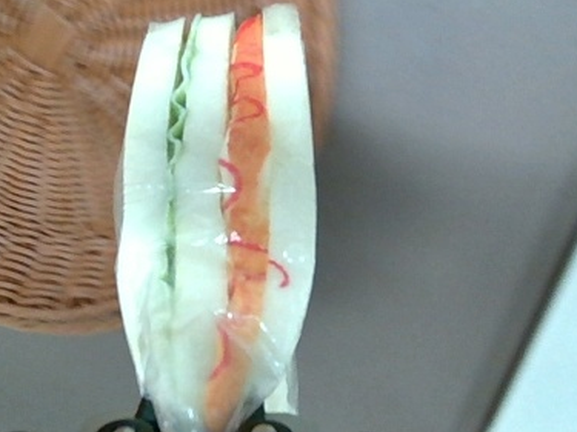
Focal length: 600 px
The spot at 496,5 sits 29 cm from the camera.
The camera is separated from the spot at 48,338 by 37 cm.
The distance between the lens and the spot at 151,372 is 13 cm.
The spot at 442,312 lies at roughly 34 cm from the camera.
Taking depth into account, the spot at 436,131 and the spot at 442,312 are 10 cm apart.
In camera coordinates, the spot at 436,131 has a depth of 31 cm.
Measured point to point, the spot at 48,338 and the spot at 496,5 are 32 cm apart.
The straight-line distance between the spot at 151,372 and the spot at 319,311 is 22 cm.
